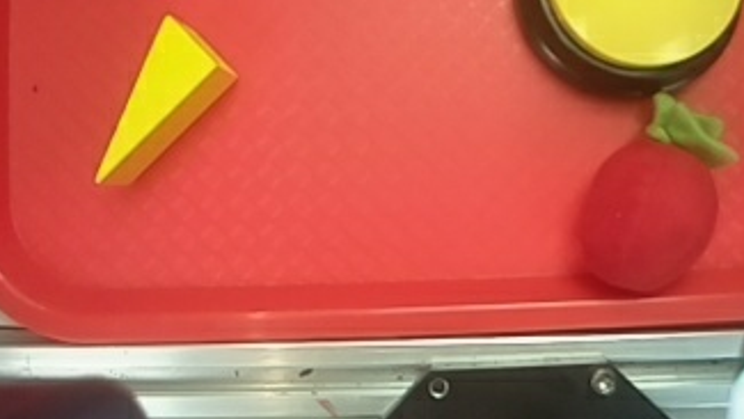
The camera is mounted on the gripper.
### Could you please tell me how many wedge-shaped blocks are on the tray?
One

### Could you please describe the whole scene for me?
A textured tray with a raised rim holds a wedge-shaped block on the left and a round, soft-looking toy fruit or vegetable with a leafy top on the right. Part of a round object with a dark base is visible at the top right. Below the tray there is a metal surface and a dark plate with screws.

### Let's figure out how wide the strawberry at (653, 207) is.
It measures about 4.4 cm.

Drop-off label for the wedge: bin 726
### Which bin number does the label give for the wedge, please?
The label gives bin 726 for the wedge.

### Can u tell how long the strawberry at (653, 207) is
6.7 cm.

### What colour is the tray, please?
Red

